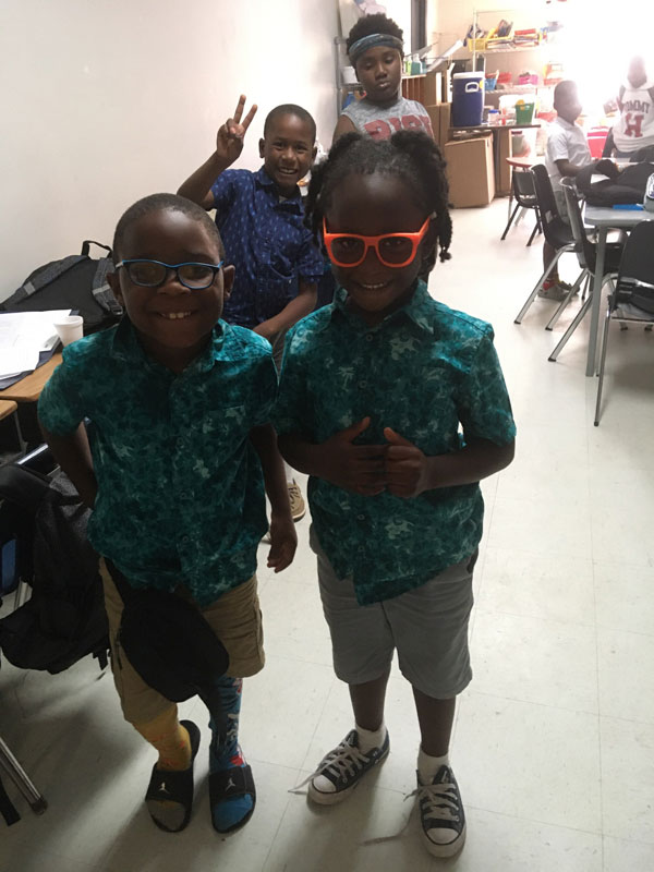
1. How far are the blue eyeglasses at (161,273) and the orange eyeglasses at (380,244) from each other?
Just about 0.9 feet.
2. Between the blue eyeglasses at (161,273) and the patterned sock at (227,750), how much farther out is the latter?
Just about 1.3 feet.
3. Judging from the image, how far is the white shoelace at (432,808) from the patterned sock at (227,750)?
1.2 feet or so.
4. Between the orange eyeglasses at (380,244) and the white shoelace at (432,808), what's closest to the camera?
The orange eyeglasses, it seems.
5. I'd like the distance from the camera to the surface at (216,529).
That's 4.2 feet.
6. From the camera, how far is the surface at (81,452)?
The camera is 4.4 feet from the surface at (81,452).
